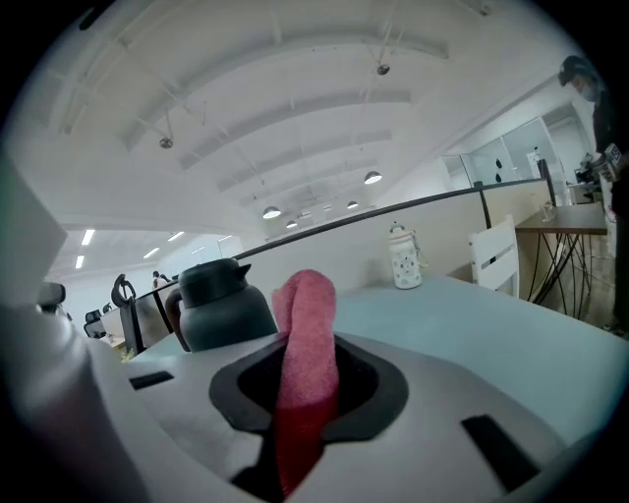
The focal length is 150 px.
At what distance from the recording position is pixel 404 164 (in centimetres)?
366.8

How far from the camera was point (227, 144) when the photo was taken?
2.476 m

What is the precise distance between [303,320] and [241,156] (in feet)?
13.899

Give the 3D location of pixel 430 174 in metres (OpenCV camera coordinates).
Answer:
(3.083, -2.170, 3.004)

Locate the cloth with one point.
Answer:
[306,373]

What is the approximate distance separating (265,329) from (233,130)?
11.986ft

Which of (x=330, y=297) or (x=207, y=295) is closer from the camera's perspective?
(x=330, y=297)

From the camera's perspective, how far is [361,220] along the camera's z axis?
0.498 m

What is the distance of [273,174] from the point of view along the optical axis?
4045mm

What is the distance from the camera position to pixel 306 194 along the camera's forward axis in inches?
223.11

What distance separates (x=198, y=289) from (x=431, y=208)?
2.394 feet

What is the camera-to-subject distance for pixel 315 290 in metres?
0.091

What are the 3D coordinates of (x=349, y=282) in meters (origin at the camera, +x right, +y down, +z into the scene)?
(0.127, 0.095, 0.522)

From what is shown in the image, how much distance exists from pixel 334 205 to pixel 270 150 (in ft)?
12.770

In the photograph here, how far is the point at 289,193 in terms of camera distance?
5.263 metres

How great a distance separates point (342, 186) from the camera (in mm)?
5675

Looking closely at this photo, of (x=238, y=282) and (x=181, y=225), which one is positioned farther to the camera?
(x=181, y=225)
